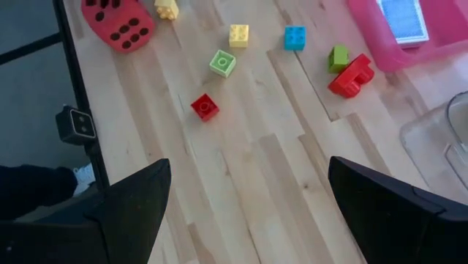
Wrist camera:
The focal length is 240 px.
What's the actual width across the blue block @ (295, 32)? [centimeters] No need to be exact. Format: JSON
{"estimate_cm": 3}
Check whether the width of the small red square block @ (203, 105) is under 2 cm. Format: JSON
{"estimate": false}
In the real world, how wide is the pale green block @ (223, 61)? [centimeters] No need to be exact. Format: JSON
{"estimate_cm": 4}
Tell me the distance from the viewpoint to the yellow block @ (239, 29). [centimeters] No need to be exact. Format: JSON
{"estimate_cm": 40}
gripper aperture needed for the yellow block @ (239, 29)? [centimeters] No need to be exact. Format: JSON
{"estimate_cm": 3}
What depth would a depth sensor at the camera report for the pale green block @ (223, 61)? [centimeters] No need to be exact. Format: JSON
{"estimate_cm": 39}
